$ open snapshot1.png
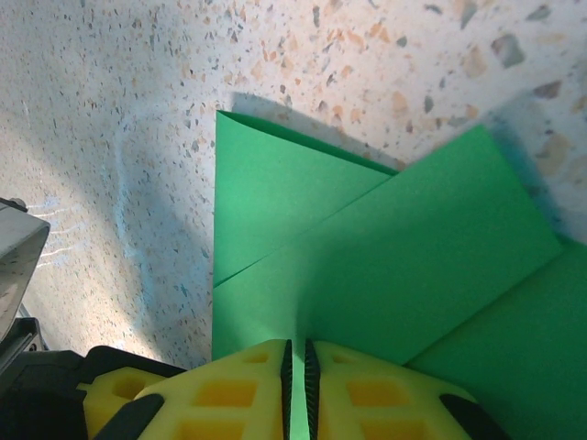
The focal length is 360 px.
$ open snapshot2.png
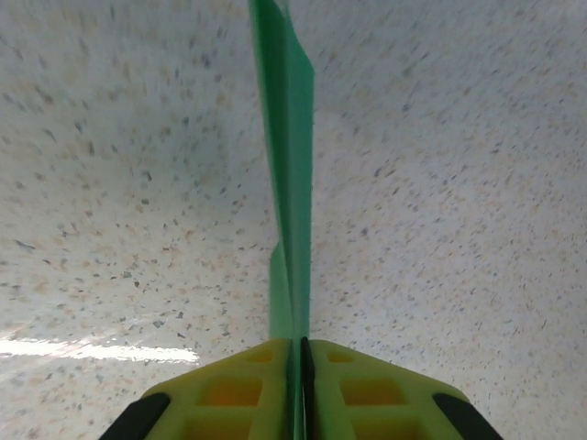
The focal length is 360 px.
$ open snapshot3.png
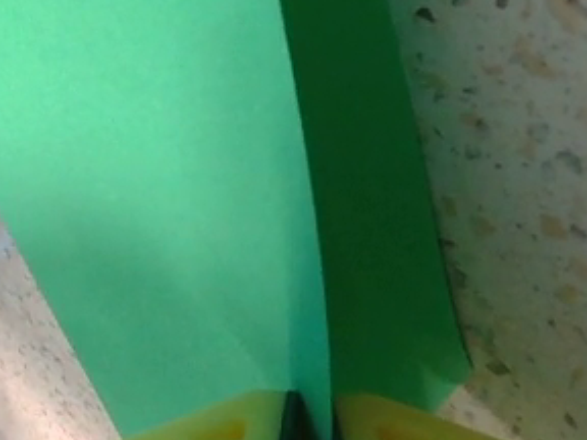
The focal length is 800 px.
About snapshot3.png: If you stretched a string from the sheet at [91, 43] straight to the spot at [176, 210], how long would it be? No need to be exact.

1 inch

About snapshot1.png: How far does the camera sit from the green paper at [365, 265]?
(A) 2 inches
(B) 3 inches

B

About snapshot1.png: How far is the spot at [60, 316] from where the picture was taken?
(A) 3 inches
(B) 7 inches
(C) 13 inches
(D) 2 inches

C

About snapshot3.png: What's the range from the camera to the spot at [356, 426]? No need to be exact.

3 inches

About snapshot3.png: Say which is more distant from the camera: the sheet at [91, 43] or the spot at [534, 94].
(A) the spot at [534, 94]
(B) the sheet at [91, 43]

B

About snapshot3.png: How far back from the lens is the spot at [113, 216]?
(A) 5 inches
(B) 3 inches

A

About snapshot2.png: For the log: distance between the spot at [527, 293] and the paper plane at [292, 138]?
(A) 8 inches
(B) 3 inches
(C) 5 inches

A

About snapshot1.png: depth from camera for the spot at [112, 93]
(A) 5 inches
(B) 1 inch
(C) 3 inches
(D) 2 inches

A

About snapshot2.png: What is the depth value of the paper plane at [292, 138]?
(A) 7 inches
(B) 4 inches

A

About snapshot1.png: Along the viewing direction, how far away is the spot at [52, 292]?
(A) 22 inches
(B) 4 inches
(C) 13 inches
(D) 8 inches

C

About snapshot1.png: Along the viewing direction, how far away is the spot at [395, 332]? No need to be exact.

3 inches

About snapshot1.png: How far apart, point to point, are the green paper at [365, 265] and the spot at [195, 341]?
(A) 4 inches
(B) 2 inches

A

